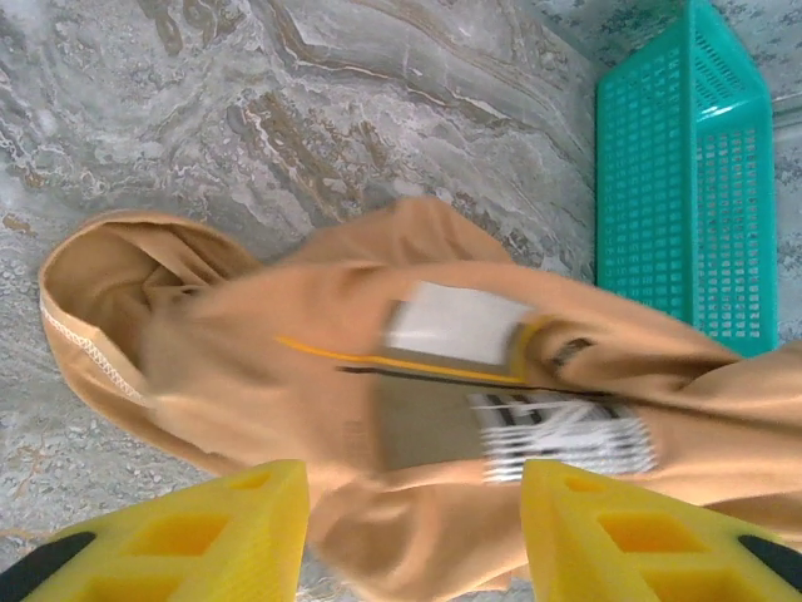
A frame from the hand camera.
<question>If the image were mirrored left to right before planning, on which side, left or right, would the teal basket at pixel (x=686, y=231) appear?</question>
<answer>left</answer>
<question>If something struck the tan cloth at pixel (x=234, y=363) on its left as seen in the photo, would the tan cloth at pixel (x=234, y=363) move toward the middle or the edge of the frame?</question>
<answer>the middle</answer>
<question>To move the teal basket at pixel (x=686, y=231) toward the middle of the image, do I slide it right or left?</question>
<answer>left</answer>
<question>If this photo were printed and then turned round through a full circle, which side would the tan cloth at pixel (x=234, y=363) be on, left or right?</question>
<answer>left</answer>
